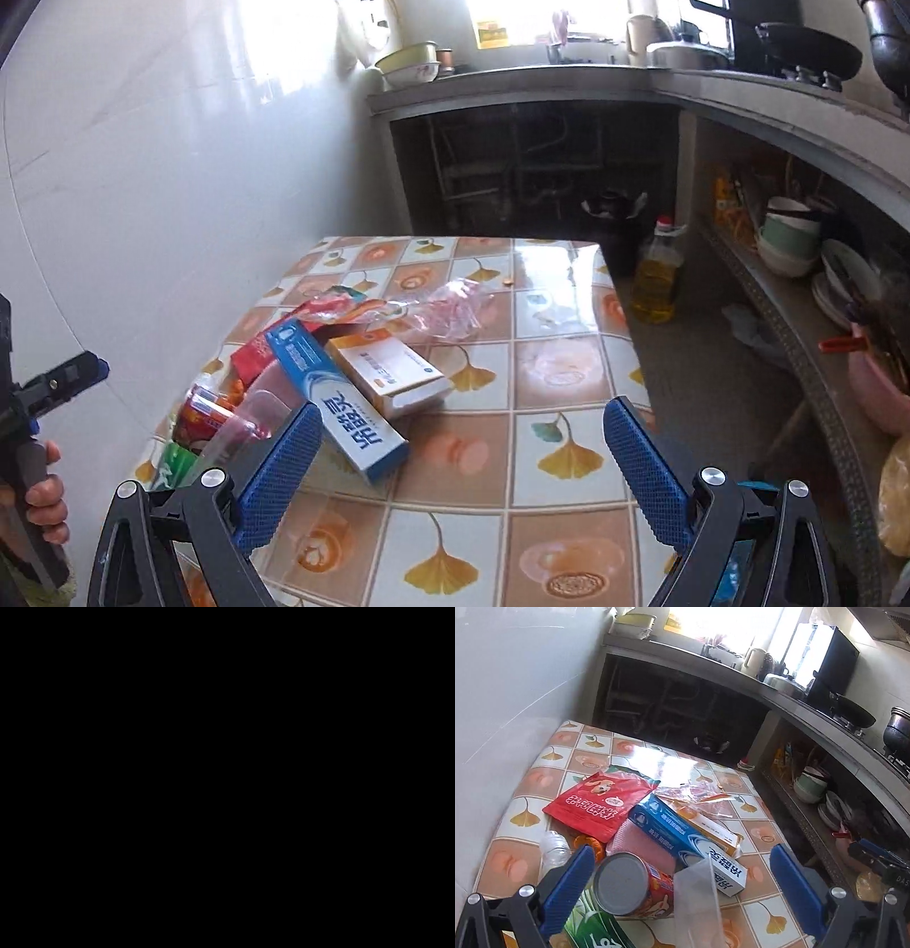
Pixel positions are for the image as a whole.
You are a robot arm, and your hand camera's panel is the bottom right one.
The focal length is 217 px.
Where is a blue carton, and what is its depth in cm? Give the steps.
Position in the image: (679, 835)
Edge pixels: (678, 860), (700, 833)
Size in the image = √((700 - 678)² + (860 - 833)²) = 35 px
True size ≈ 5.1 cm
Depth = focal length × true size / size in the image = 217 × 5.1 / 35 = 31.6 cm
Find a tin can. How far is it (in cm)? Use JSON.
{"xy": [630, 885], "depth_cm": 18.0}
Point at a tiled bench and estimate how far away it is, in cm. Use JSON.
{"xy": [764, 934], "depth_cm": 25.8}
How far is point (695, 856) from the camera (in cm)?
29.0
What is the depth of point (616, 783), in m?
0.41
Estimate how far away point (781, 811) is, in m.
1.23
